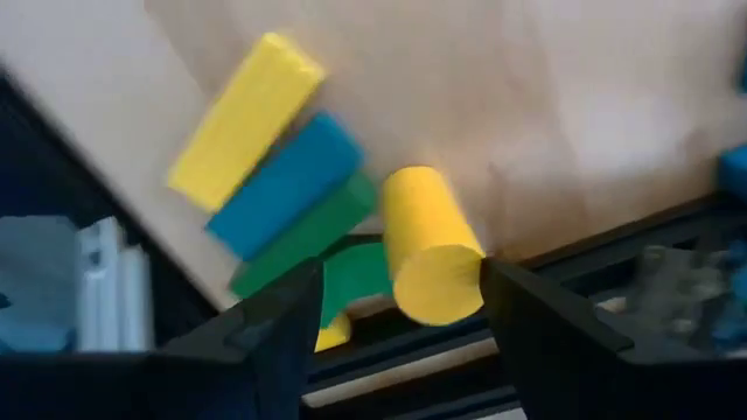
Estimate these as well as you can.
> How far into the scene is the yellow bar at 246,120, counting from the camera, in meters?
0.12 m.
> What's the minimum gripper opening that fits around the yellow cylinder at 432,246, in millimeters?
25 mm.
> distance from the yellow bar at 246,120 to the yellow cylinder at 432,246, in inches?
3 in.
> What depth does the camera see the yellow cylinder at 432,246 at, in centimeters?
10 cm.
